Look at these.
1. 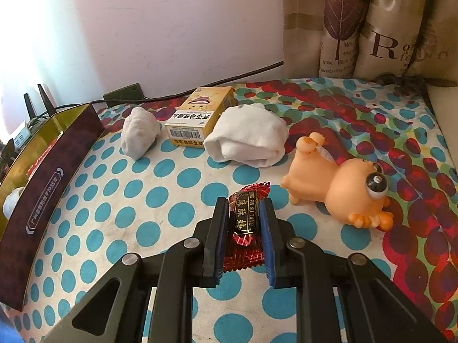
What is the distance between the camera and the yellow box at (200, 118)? roughly 0.20 metres
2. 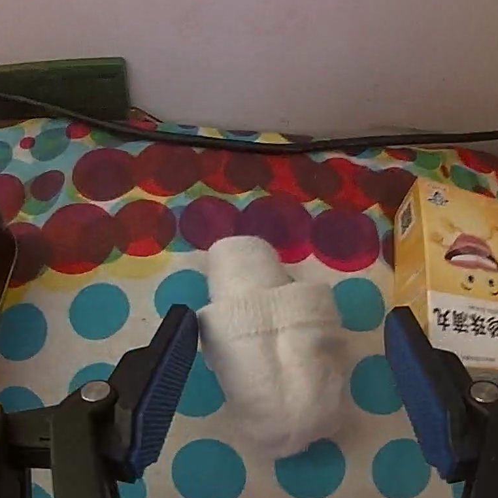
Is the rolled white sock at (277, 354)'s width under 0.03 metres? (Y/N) N
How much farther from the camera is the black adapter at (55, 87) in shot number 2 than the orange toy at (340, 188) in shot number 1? 0.07 metres
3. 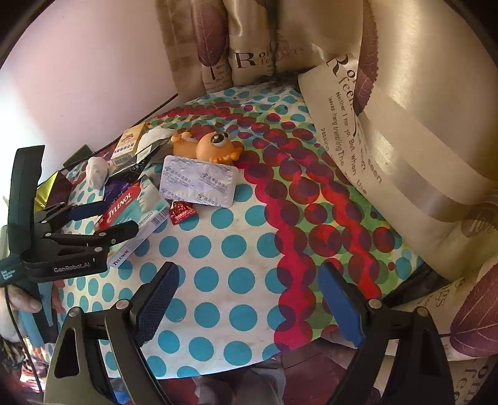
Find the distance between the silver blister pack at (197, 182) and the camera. roughly 0.19 metres
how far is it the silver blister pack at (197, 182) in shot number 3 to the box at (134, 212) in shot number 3 roughly 0.09 metres
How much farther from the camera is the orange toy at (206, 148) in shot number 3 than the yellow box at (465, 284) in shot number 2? 0.06 metres
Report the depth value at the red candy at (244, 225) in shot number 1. roughly 0.11 metres
